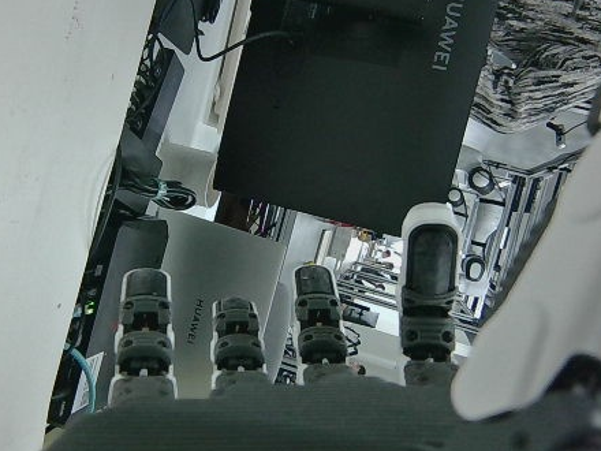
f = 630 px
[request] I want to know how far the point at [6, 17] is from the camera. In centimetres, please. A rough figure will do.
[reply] approximately 43 cm
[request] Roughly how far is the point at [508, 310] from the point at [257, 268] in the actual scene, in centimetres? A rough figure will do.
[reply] approximately 81 cm
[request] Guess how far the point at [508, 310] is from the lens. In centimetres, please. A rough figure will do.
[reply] approximately 9 cm
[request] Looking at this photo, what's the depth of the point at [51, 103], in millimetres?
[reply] approximately 509 mm
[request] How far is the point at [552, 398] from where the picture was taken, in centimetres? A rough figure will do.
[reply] approximately 8 cm
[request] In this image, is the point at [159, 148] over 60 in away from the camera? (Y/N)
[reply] N
